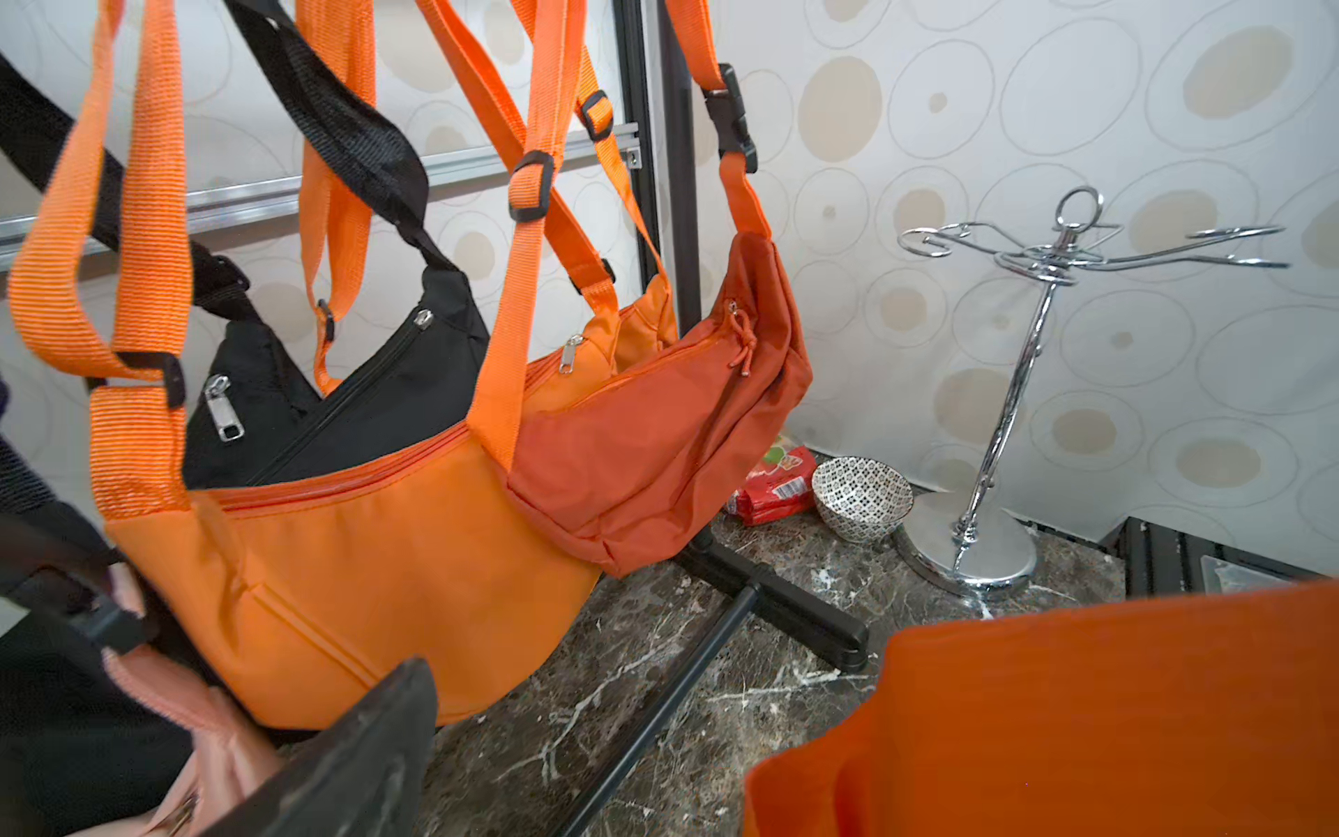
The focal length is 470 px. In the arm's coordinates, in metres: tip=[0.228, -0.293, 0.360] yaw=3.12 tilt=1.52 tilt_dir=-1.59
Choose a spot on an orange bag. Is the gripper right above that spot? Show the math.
Orange bag: at (328, 577)
Spot straight below the gripper: below the image
Error right in the image ≈ -0.154 m
Error up in the image ≈ 0.090 m
Image right, in the arm's axes = (cos(yaw), sin(yaw)) = (cos(3.12), sin(3.12)) = (-1.000, 0.022)
Image up, in the arm's axes = (-sin(yaw), cos(yaw)) = (-0.022, -1.000)
Move = error right * image right + error up * image up = -0.154 * (-1.000, 0.022) + 0.090 * (-0.022, -1.000) = (0.152, -0.093) m
Goal = tip + move = (0.228, -0.293) + (0.152, -0.093) = (0.380, -0.386) m
Distance to move = sqrt(0.152^2 + (-0.093)^2) = 0.178 m
Lined up (within 0.02 m)? 0.178 >= 0.02, so no
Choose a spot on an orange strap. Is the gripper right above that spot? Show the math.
Orange strap: at (137, 416)
Spot straight below the gripper: below the image
Error right in the image ≈ -0.156 m
Error up in the image ≈ 0.066 m
Image right, in the arm's axes = (cos(yaw), sin(yaw)) = (cos(3.12), sin(3.12)) = (-1.000, 0.022)
Image up, in the arm's axes = (-sin(yaw), cos(yaw)) = (-0.022, -1.000)
Move = error right * image right + error up * image up = -0.156 * (-1.000, 0.022) + 0.066 * (-0.022, -1.000) = (0.155, -0.069) m
Goal = tip + move = (0.228, -0.293) + (0.155, -0.069) = (0.383, -0.362) m
Distance to move = sqrt(0.155^2 + (-0.069)^2) = 0.170 m
Lined up (within 0.02 m)? 0.170 >= 0.02, so no
